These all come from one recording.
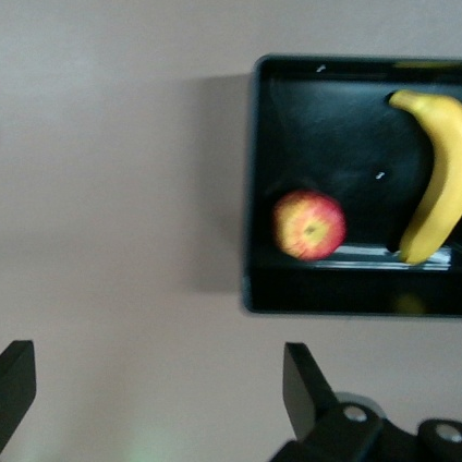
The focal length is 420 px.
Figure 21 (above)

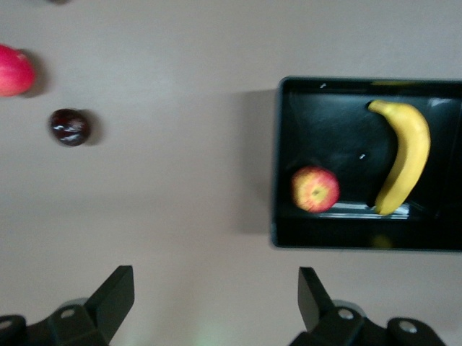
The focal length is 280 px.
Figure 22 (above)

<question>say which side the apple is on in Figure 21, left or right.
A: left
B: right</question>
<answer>B: right</answer>
